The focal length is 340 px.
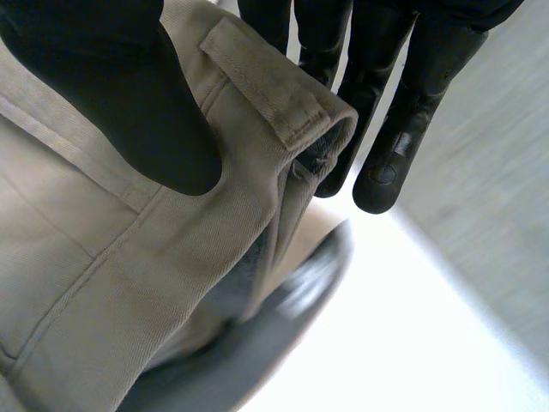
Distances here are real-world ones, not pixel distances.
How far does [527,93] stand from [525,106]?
2.0 centimetres

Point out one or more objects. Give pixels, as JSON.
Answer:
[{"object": "waistband", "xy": [275, 94]}]

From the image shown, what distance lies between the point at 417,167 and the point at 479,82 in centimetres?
18.4

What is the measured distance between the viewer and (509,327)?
622mm

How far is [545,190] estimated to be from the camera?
569mm

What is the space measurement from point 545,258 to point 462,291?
0.145 meters

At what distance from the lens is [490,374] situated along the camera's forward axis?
477 mm

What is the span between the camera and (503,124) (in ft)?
1.940

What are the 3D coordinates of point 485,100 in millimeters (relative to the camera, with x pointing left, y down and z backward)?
(-385, -184, -603)

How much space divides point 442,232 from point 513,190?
0.466ft

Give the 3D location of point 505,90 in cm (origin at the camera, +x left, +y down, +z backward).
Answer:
(-40.9, -19.7, -58.4)

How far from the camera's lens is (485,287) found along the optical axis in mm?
637

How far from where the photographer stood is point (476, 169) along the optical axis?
0.623 metres

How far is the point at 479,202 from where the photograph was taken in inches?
24.63

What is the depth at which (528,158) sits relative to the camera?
57.7cm
